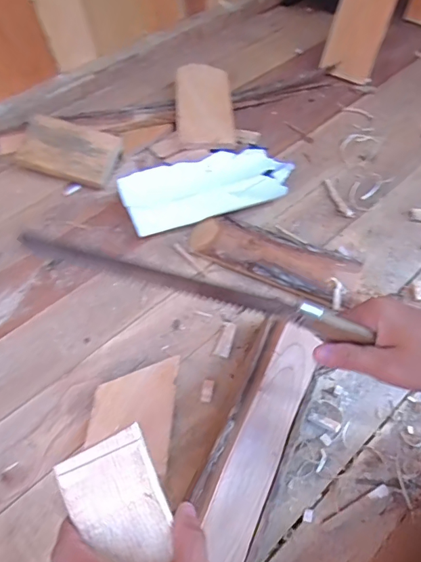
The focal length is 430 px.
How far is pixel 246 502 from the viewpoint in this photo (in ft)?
1.369

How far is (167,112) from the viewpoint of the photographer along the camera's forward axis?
2.471 ft

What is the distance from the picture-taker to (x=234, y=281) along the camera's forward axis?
0.619 meters

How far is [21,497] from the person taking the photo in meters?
0.460

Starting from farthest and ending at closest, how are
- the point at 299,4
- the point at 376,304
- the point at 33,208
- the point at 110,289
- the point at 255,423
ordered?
1. the point at 299,4
2. the point at 33,208
3. the point at 110,289
4. the point at 255,423
5. the point at 376,304

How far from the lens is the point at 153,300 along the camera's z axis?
597 millimetres

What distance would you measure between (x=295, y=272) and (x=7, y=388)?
1.307ft

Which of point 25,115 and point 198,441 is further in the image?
point 25,115

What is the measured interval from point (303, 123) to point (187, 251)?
0.353 metres

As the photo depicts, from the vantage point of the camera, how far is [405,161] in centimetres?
75.1

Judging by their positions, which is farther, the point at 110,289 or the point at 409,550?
the point at 110,289

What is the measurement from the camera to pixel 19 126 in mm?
750

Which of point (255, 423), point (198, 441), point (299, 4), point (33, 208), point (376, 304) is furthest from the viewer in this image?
point (299, 4)

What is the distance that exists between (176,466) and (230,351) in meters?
0.151

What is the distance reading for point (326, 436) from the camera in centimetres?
49.6

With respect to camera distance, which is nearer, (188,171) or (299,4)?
(188,171)

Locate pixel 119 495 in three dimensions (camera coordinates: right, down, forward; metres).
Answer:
(-0.057, 0.135, 0.272)

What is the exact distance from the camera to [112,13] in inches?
31.99

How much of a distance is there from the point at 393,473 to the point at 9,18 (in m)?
0.866

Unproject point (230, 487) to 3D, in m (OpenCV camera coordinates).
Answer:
(0.019, 0.196, 0.411)

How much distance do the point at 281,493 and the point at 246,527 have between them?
70 millimetres

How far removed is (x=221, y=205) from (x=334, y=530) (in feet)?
1.441

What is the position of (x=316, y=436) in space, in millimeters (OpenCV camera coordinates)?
(122, 179, 498)
